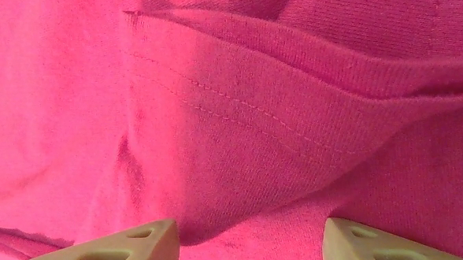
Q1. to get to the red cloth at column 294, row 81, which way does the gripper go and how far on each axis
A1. It needs 0.010 metres right, 0.046 metres up and 0.005 metres forward.

